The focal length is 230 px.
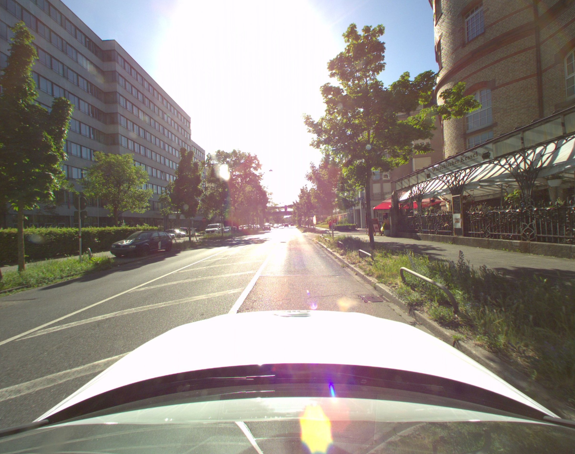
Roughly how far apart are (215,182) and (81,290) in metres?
31.1

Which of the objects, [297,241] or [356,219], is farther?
[356,219]

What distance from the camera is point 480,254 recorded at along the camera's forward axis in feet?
23.2

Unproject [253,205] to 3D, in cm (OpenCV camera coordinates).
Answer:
(-782, -489, 5404)

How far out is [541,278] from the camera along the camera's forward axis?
367cm

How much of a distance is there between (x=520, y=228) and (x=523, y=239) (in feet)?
1.13

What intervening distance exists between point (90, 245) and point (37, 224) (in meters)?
25.0

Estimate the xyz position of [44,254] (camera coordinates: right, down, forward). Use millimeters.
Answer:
(-12925, 1422, 12508)

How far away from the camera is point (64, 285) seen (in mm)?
7580

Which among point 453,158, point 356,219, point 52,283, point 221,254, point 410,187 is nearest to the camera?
point 52,283

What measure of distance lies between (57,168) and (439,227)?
15.9 m

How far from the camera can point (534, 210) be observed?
668 centimetres

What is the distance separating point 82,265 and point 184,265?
14.4 feet

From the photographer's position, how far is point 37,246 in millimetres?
12374

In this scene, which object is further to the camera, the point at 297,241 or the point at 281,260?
the point at 297,241

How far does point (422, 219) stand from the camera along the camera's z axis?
1245 cm

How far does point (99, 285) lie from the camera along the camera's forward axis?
23.0ft

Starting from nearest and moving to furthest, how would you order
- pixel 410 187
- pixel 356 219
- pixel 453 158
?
pixel 453 158 < pixel 410 187 < pixel 356 219

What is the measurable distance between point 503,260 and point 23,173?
14352mm

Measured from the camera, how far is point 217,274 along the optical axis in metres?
7.28

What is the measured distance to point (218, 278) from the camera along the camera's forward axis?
674 centimetres

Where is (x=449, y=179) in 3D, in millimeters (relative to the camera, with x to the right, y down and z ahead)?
(8192, -2370, 11725)
